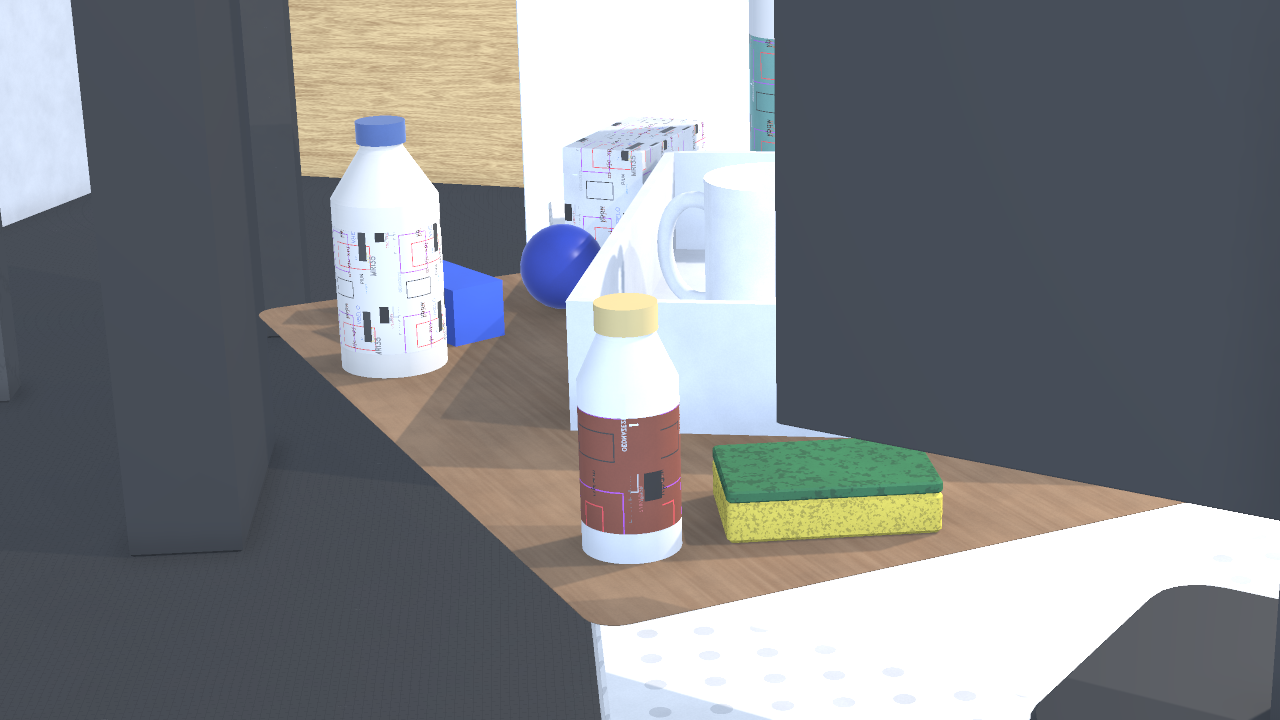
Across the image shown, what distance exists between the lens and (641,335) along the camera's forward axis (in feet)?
3.124

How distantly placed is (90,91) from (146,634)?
2.090ft

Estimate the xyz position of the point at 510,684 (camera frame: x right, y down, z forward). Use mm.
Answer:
(-140, 351, 2246)

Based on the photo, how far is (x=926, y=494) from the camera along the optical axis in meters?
0.995

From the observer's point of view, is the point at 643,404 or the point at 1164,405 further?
the point at 643,404

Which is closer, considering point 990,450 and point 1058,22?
point 1058,22

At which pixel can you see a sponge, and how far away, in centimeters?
[824, 490], 98.9 centimeters

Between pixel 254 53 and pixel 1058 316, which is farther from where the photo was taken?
pixel 254 53

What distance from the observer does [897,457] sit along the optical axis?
40.40 inches

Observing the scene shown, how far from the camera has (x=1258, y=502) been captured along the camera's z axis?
796 millimetres

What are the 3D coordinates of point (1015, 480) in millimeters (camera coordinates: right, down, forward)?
(193, 62, 1066)

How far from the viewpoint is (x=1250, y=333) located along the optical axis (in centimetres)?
78.0

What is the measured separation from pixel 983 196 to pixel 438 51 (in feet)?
12.529

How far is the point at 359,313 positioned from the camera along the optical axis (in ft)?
4.096

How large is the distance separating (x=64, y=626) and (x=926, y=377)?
177.0cm

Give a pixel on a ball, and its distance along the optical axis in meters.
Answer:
(556, 262), 1.358 meters

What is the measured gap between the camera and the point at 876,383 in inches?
34.65

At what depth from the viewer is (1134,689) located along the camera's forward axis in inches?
32.20

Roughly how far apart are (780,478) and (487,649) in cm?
137.7
